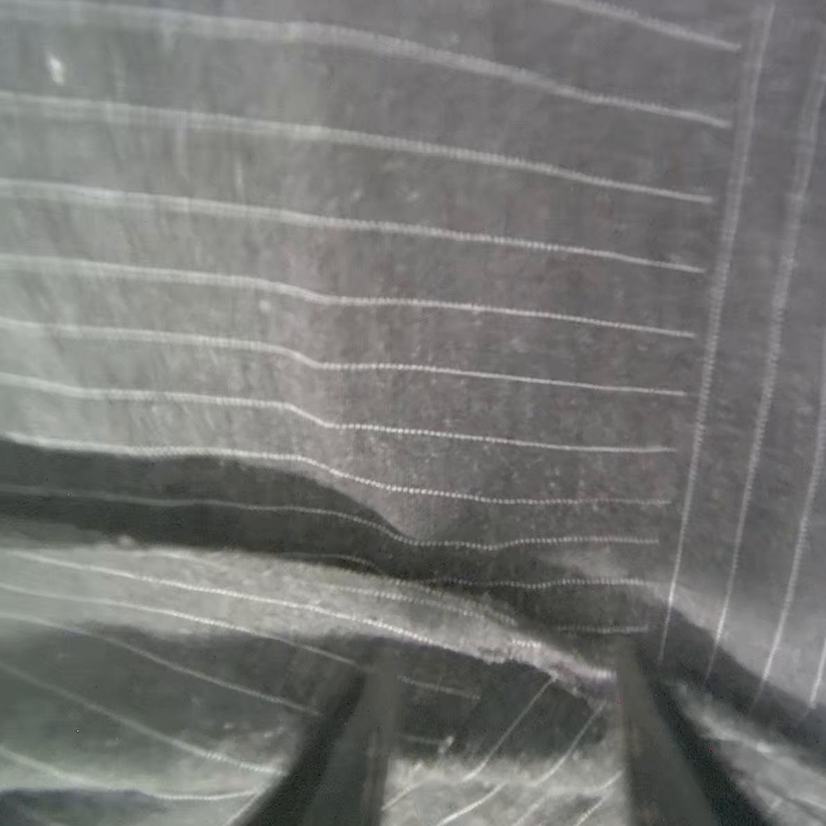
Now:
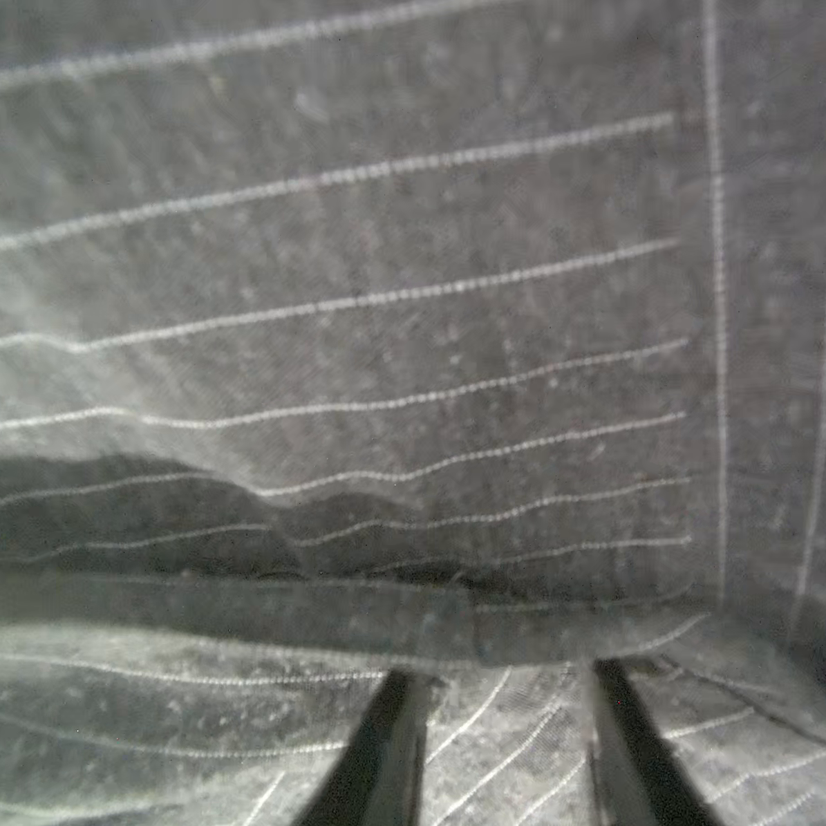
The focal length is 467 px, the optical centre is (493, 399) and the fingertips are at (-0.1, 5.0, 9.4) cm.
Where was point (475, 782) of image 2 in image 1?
[438, 820]
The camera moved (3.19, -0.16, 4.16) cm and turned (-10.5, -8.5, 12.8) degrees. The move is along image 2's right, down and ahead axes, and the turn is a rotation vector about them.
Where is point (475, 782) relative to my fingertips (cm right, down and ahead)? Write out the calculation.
Match in image 1: (438, 820)
Lens distortion: small
With the camera's turn undone = (438, 820) rotated by (10.5, 8.5, -12.8) degrees = (584, 683)
Shift in x = 584 - 475 = 109 px
Pixels from centre = 584 - 493 = 91 px
Depth = (focal length * move right - pixels from centre * move ahead) / shift = (467 * 3.19 - 91 * 4.16) / 109 = (1489.73 - 378.56) / 109 = 1111.17 / 109 = 10.2 cm
Right of the camera ~ -0.4 cm
Down from the camera ~ 7.9 cm
From the fingertips = (right, down, depth) - fingertips = (-0.4, 7.9, 10.2) - (-0.1, 5.0, 9.4) = (-0.3, 2.9, 0.8) cm
Between the fingers? no
